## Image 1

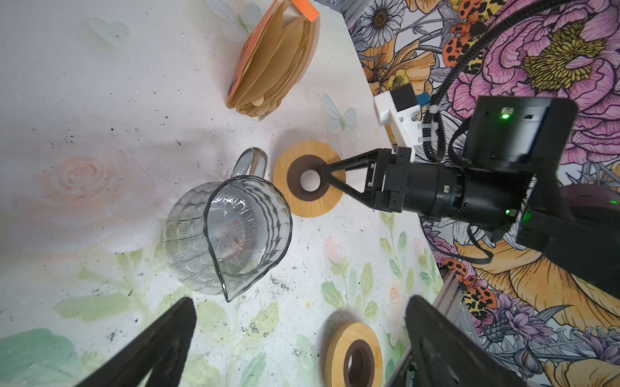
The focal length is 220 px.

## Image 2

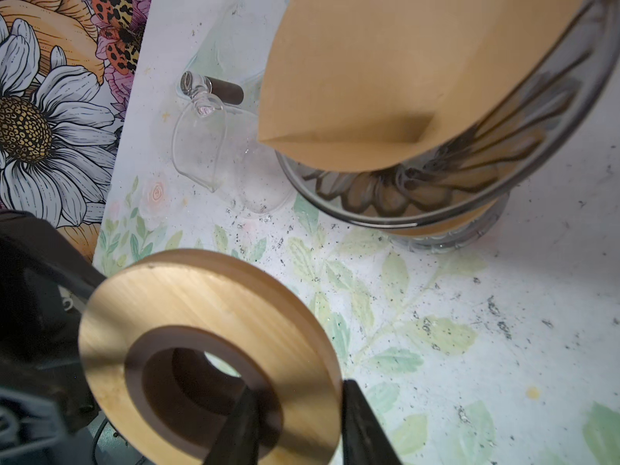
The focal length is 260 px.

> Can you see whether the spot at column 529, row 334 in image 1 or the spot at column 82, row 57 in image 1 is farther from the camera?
I think the spot at column 529, row 334 in image 1.
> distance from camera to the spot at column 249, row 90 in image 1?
28.8 cm.
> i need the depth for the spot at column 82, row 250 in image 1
The camera is 18.4 cm from the spot at column 82, row 250 in image 1.
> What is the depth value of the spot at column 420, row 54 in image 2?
About 12.0 cm.
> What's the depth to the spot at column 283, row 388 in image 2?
Approximately 7.8 cm.
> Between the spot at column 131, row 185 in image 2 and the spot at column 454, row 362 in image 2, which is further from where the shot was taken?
the spot at column 131, row 185 in image 2
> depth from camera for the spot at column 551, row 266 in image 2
Approximately 20.0 cm.
